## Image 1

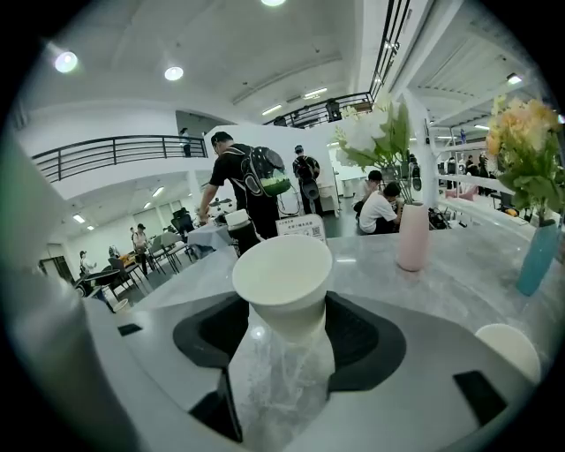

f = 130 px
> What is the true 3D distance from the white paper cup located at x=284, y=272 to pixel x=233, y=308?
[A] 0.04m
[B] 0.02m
A
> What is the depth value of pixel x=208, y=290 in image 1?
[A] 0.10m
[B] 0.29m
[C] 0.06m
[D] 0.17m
B
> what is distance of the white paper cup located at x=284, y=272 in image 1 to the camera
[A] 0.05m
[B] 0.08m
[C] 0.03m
B
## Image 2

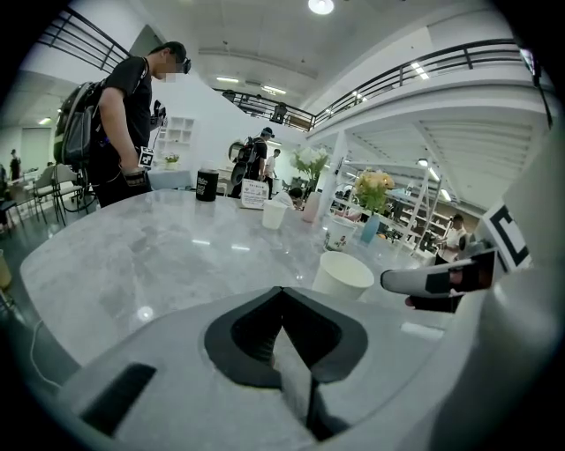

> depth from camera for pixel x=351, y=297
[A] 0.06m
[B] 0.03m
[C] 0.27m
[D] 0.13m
D
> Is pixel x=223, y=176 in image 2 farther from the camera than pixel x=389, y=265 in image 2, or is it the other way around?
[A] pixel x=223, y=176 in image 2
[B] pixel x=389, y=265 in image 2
A
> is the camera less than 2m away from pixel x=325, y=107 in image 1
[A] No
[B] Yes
A
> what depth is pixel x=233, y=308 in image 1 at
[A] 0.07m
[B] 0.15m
A
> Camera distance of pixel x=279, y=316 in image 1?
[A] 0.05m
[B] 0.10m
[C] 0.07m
C
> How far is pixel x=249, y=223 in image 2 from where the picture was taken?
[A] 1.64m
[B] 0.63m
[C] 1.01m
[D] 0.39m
D
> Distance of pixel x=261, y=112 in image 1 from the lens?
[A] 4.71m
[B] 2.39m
A
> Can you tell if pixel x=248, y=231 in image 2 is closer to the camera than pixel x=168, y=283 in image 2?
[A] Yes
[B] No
B
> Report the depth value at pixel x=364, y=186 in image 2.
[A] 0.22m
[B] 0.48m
B
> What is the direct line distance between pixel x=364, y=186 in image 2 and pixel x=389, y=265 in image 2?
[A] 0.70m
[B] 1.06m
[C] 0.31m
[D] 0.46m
C
